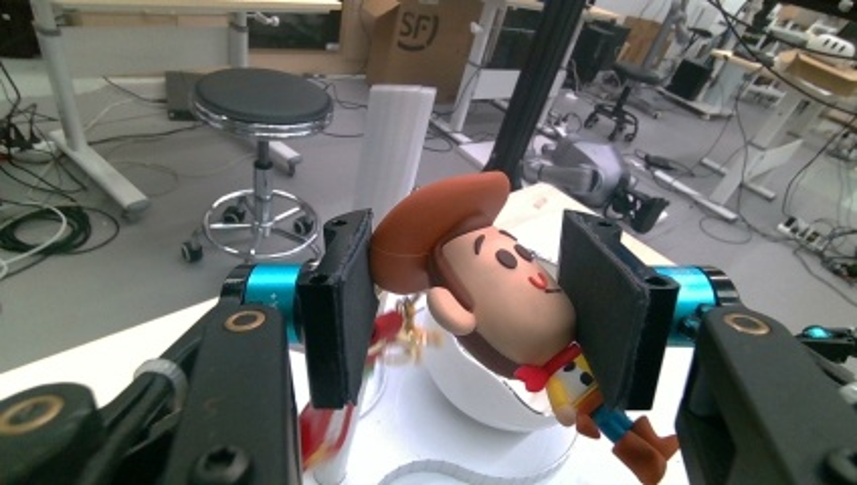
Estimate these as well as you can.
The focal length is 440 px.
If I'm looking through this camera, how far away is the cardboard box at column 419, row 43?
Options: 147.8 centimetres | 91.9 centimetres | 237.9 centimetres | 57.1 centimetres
237.9 centimetres
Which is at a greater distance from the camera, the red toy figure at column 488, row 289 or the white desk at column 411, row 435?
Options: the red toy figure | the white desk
the white desk
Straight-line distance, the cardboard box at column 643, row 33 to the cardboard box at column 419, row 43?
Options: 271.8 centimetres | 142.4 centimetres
271.8 centimetres
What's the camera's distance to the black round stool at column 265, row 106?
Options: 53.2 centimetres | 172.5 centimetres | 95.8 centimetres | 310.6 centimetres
95.8 centimetres
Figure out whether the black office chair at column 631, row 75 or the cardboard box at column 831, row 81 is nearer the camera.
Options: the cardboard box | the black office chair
the cardboard box
